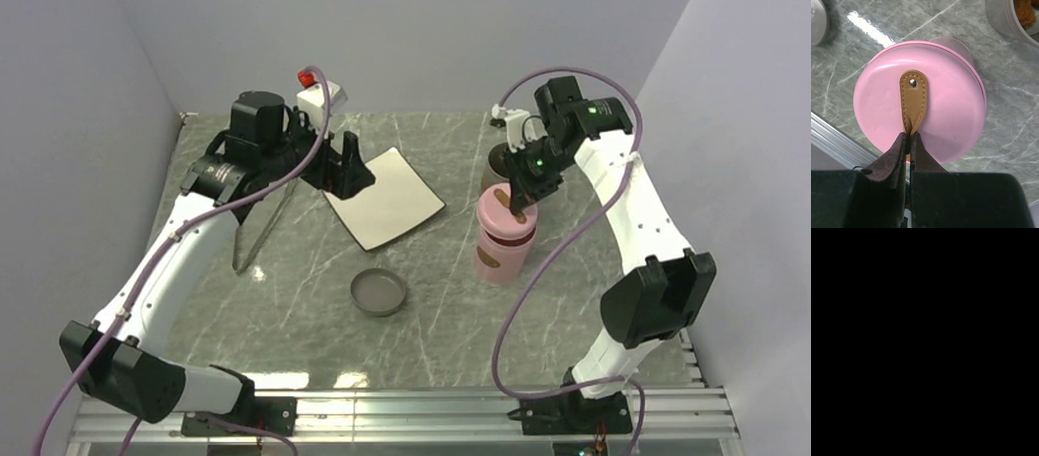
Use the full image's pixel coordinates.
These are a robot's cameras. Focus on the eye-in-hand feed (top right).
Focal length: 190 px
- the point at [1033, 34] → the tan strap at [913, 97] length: 10 inches
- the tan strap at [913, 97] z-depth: 5 inches
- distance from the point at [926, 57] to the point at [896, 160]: 3 inches
